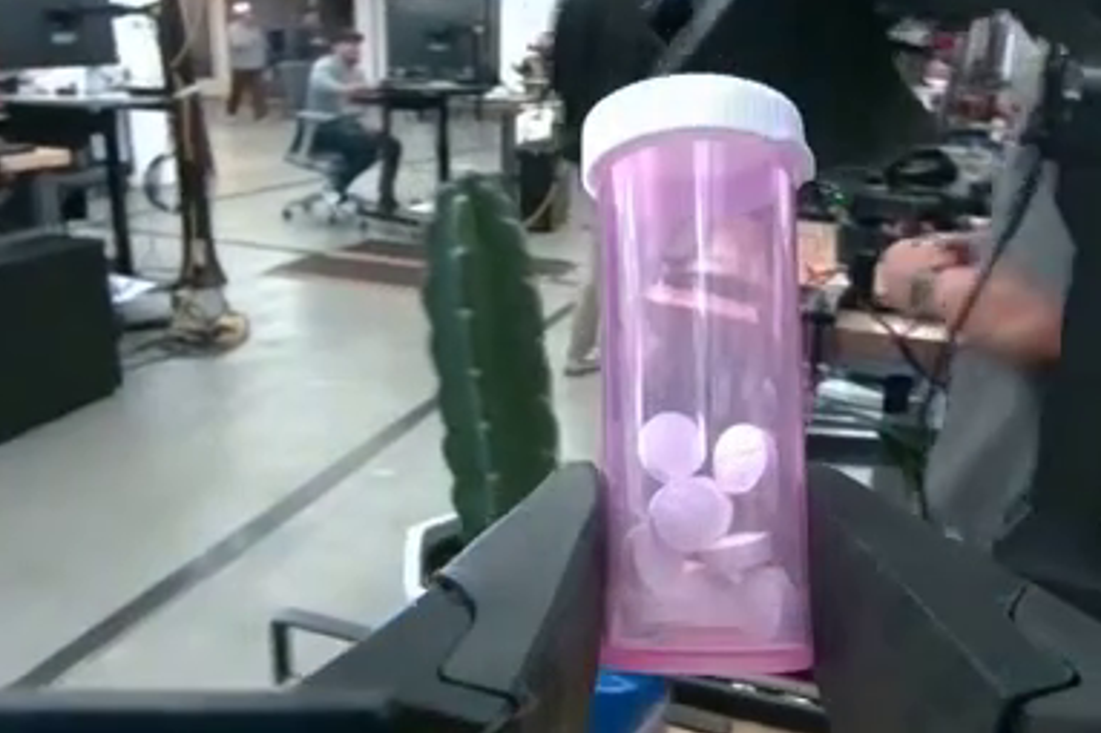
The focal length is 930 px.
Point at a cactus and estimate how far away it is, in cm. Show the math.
Pixel: (487, 357)
Endpoints: (431, 362), (545, 347)
Size in pixels = sqrt((545 - 431)^2 + (362 - 347)^2) = 115 px
Actual size ≈ 6.4 cm
Depth = focal length * actual size / size in pixels = 930 * 6.4 / 115 = 51.8 cm
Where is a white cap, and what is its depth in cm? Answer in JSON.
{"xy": [697, 116], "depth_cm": 10.0}
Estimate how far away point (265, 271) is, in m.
5.051
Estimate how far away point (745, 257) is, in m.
0.100
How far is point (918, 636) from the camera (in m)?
0.072
